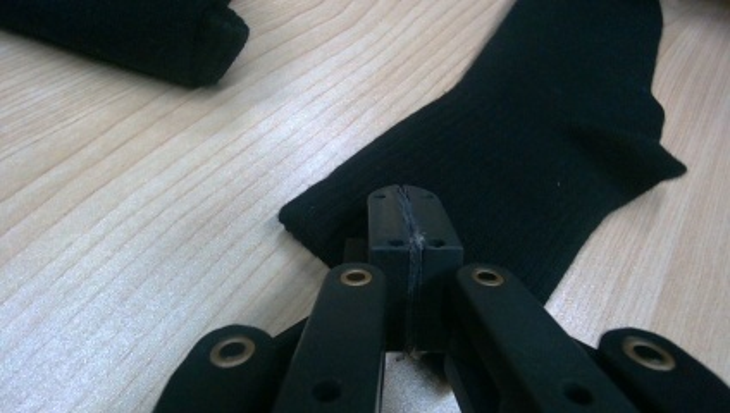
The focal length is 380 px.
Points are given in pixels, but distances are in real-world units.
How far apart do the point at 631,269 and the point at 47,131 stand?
196 mm

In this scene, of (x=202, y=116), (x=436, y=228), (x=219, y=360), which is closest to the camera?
(x=219, y=360)

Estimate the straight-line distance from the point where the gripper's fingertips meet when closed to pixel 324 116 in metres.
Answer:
0.05

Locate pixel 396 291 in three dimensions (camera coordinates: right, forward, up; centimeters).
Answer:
(0.7, 7.8, -1.8)

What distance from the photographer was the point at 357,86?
147 mm

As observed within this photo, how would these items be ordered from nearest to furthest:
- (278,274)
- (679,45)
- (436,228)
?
(436,228)
(278,274)
(679,45)

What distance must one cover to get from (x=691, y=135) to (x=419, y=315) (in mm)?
177

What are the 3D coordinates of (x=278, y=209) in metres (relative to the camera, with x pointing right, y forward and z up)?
(-0.027, 0.116, -0.001)

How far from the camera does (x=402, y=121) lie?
141 millimetres

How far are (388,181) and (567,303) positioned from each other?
6.6cm

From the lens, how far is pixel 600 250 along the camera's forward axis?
0.427ft

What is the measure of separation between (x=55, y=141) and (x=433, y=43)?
0.15 meters

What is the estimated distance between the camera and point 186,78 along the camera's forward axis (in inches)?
4.91

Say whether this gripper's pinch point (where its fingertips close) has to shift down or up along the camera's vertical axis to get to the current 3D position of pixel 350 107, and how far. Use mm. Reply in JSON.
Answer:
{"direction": "up", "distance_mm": 45}

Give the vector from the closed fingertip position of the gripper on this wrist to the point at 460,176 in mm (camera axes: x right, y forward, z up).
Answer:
(21, 5, 17)

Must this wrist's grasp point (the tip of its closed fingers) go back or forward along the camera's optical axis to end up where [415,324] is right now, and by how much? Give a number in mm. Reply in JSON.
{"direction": "back", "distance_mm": 34}

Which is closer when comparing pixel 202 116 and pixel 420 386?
pixel 420 386

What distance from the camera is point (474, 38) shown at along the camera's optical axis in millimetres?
177

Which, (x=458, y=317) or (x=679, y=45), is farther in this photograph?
(x=679, y=45)

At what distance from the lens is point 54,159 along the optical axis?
0.11m

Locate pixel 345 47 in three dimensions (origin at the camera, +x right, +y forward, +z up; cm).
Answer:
(-0.8, 15.7, 6.7)

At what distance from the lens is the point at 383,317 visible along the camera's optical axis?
0.199 ft

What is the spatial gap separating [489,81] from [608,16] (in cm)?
10.0

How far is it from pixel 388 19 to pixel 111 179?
131mm

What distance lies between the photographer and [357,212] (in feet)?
0.33

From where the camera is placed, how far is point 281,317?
101 millimetres

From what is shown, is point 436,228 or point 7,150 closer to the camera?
point 436,228
